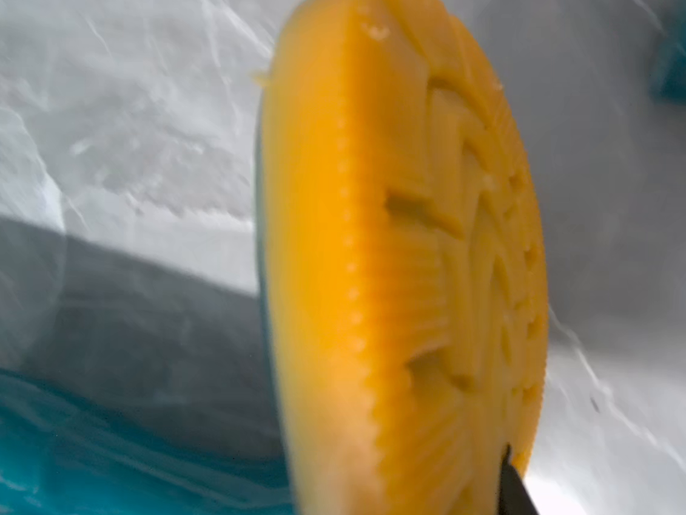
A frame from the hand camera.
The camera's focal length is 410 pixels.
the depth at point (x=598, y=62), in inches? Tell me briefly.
Looking through the camera, point (x=598, y=62) is about 4.6 inches away.
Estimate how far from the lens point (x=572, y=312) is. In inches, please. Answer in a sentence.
The distance from the camera to point (x=572, y=312) comes out to 4.9 inches.
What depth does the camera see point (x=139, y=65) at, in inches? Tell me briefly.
Point (x=139, y=65) has a depth from the camera of 7.4 inches.
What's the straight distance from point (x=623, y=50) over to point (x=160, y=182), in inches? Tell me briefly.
Straight-line distance, point (x=623, y=50) to point (x=160, y=182): 7.0 inches.
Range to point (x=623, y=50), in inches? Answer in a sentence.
From the viewpoint of this photo, point (x=623, y=50) is 4.5 inches away.
